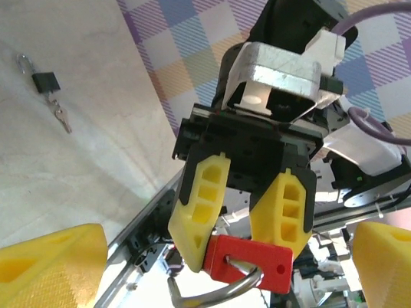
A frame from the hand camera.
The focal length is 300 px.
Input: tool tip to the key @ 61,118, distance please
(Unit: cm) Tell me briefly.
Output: Distance from the fingertips to the key @ 61,118: 43.4 cm.
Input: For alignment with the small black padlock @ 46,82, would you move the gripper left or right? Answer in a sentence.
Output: The small black padlock @ 46,82 is positioned to the gripper's left.
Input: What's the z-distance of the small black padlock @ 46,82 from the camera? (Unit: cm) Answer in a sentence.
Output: From the viewpoint of this photo, the small black padlock @ 46,82 is 43.3 cm away.
